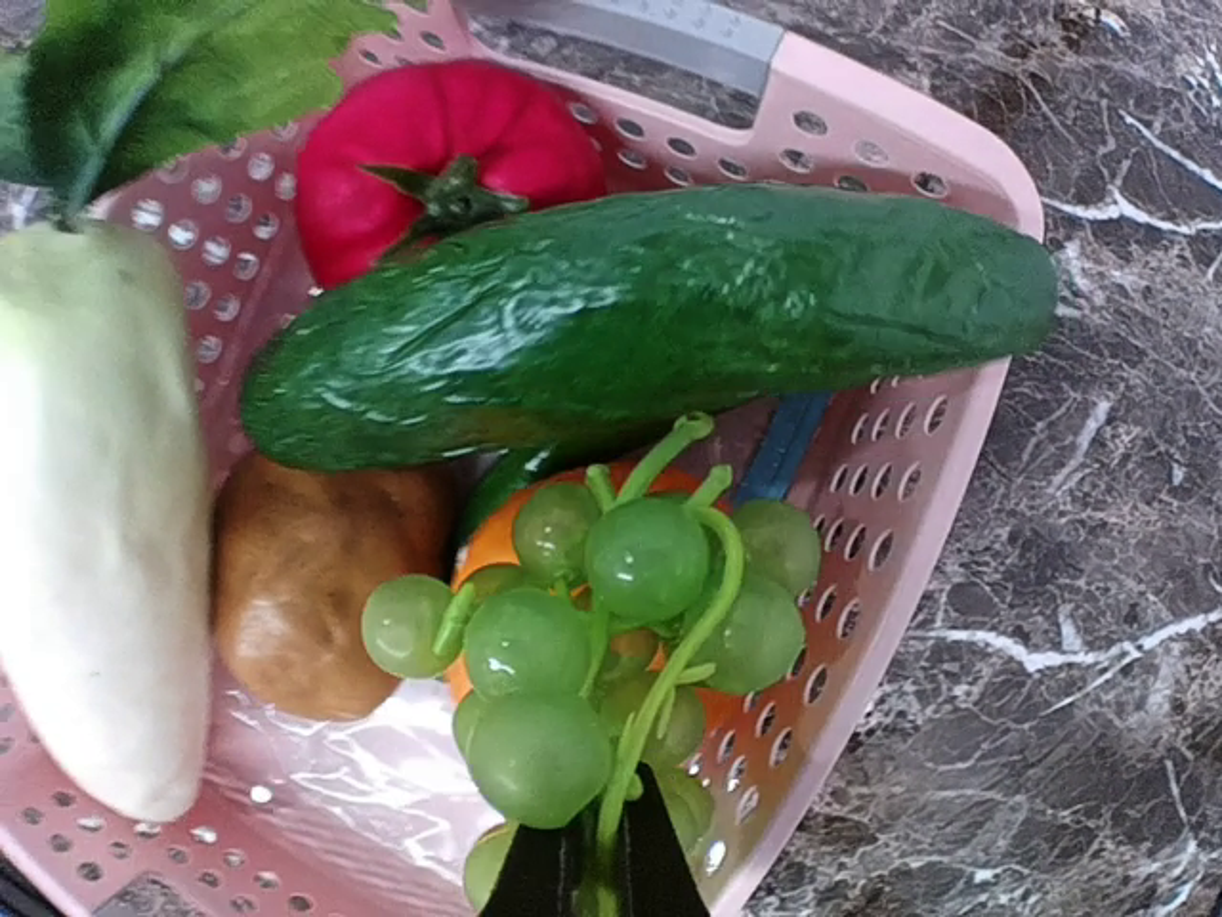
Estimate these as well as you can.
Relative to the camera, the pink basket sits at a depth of 13.7cm.
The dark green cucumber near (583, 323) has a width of 3.6cm.
